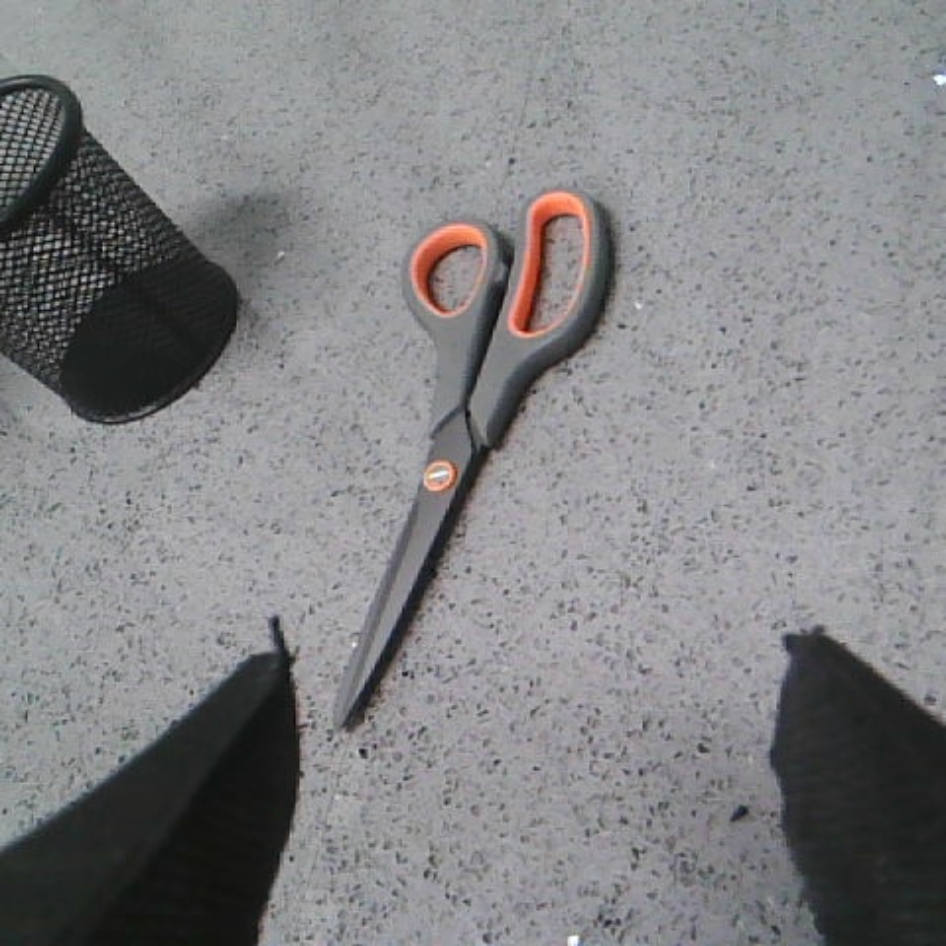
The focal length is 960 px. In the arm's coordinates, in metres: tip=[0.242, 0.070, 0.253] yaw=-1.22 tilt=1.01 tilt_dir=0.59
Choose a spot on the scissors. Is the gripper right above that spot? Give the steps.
Scissors: pixel (489, 345)
Going straight down, the gripper lands at: (768, 899)
Offset right in the picture ≈ -0.061 m
Offset up in the picture ≈ 0.173 m
Picture right, in the arm's axes = (cos(yaw), sin(yaw)) = (cos(-1.22), sin(-1.22)) = (0.344, -0.939)
Picture up, in the arm's axes = (-sin(yaw), cos(yaw)) = (0.939, 0.344)
Move = offset right · picture right + offset up · picture up = -0.061 · (0.344, -0.939) + 0.173 · (0.939, 0.344) = (0.141, 0.117) m
Target = tip + move = (0.242, 0.070) + (0.141, 0.117) = (0.383, 0.187) m
Distance to move = √(0.141² + 0.117²) = 0.183 m
Lined up (within 0.02 m)? 0.183 ≥ 0.02, so no
